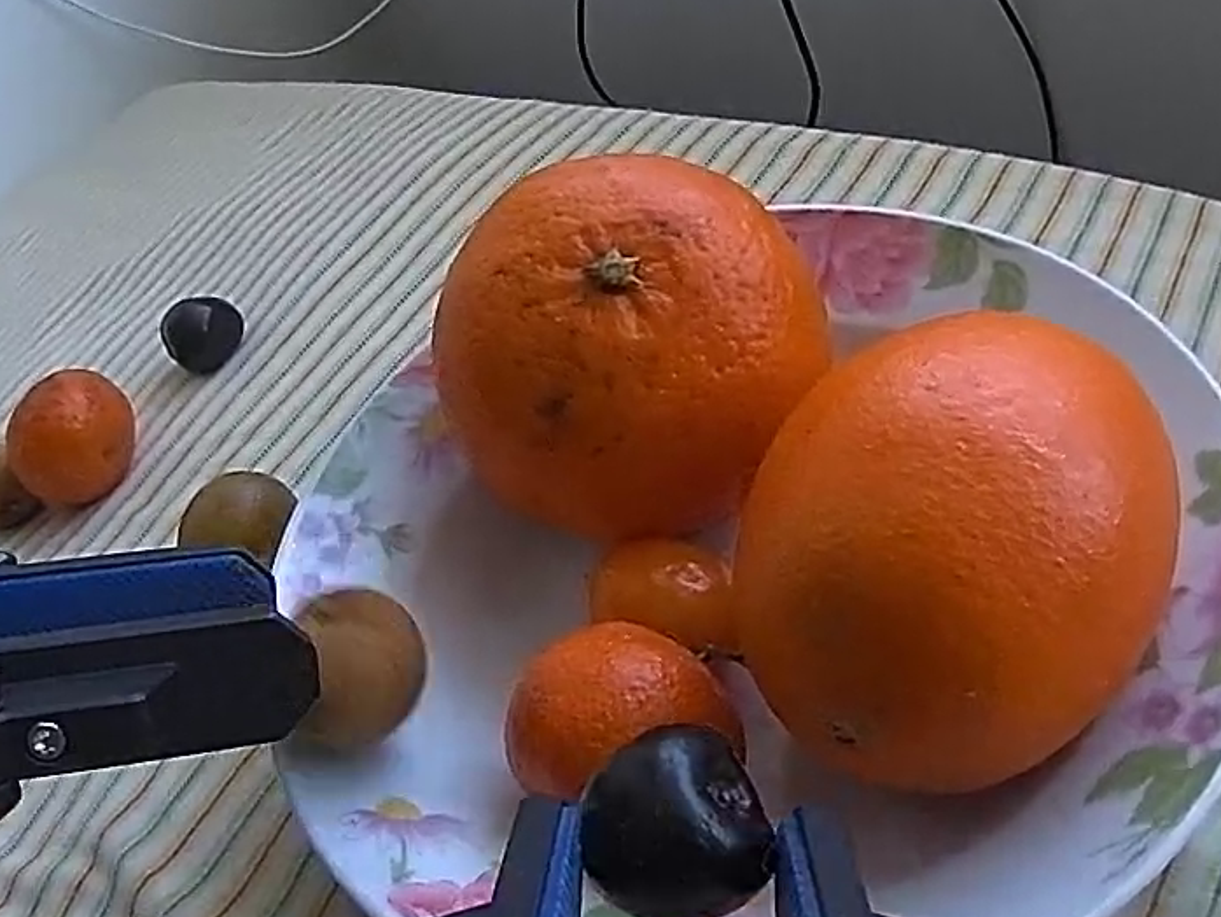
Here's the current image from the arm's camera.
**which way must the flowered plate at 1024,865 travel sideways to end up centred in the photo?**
left

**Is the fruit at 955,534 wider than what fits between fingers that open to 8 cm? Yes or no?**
no

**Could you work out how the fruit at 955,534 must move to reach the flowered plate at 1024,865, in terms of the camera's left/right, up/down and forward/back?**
1.4 cm right / 4.5 cm down / 1.0 cm forward

